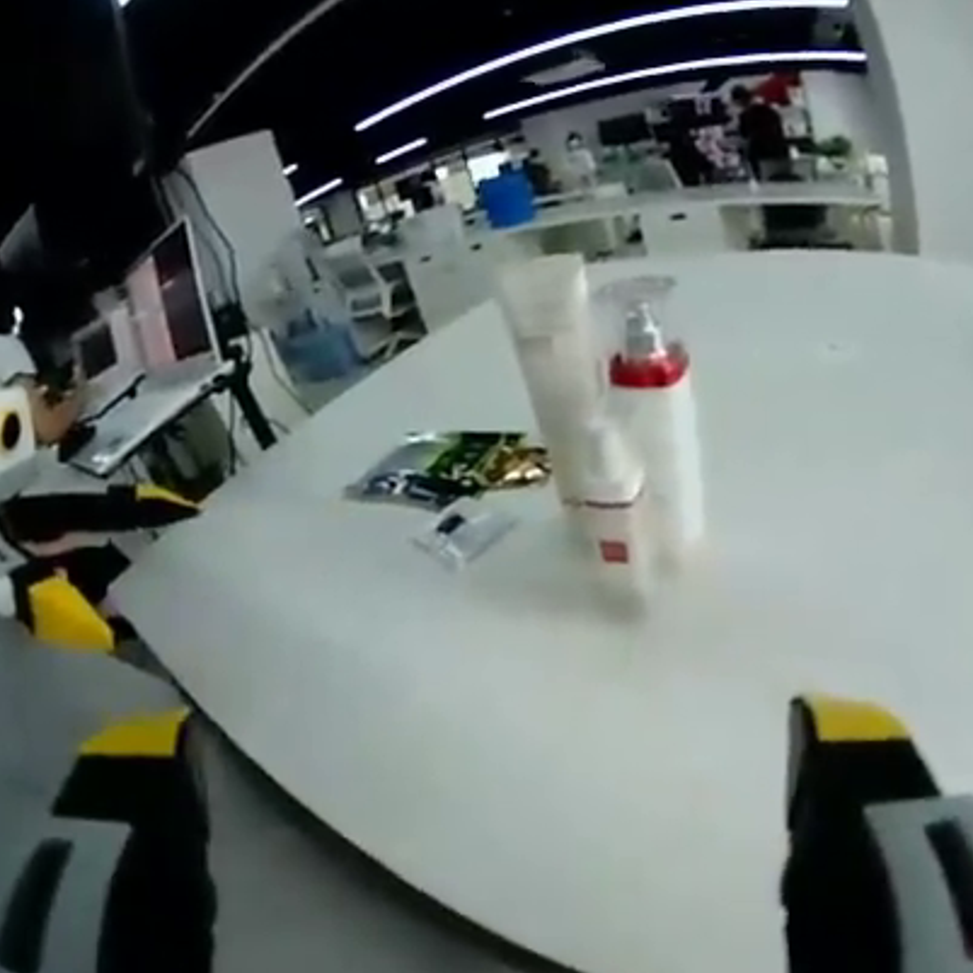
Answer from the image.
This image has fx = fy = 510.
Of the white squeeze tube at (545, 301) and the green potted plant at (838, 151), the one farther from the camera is the green potted plant.
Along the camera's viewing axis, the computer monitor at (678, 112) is 351 cm out.
